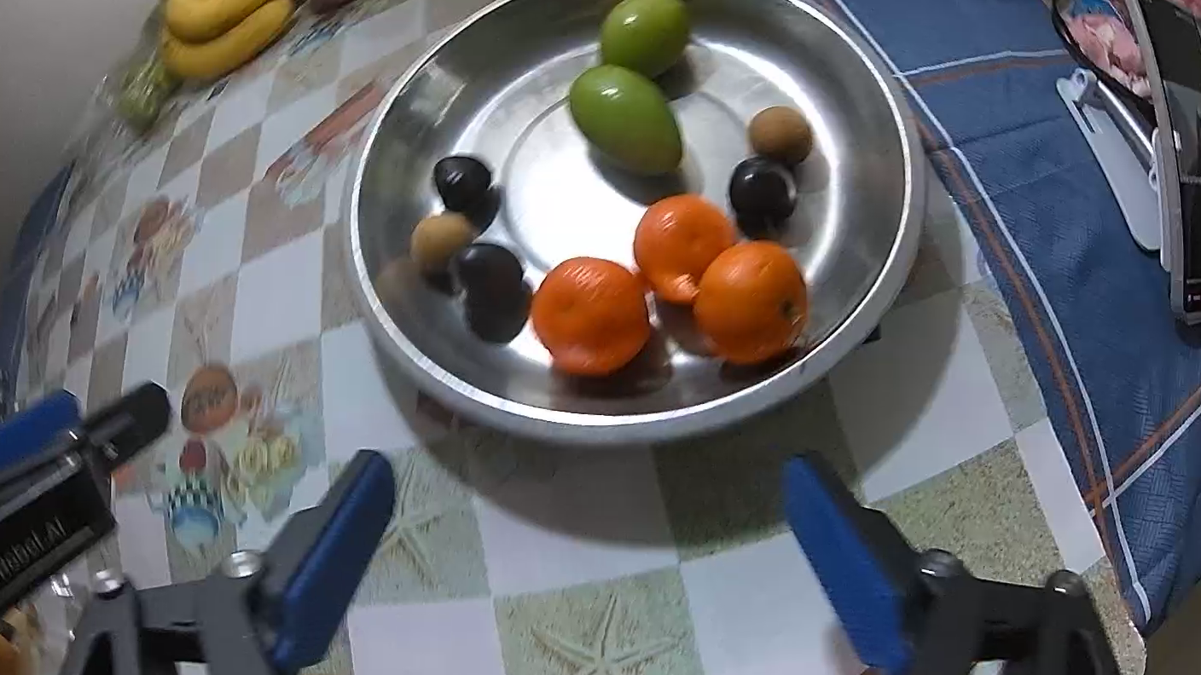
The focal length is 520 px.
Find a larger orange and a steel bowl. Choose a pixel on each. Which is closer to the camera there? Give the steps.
Larger orange: pixel (751, 298), depth ≈ 14.2 cm
Steel bowl: pixel (490, 90), depth ≈ 25.0 cm
Compare the depths: 14.2 < 25.0
Answer: larger orange
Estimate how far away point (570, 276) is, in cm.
16.5
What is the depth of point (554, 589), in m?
0.161
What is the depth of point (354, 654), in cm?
16.1
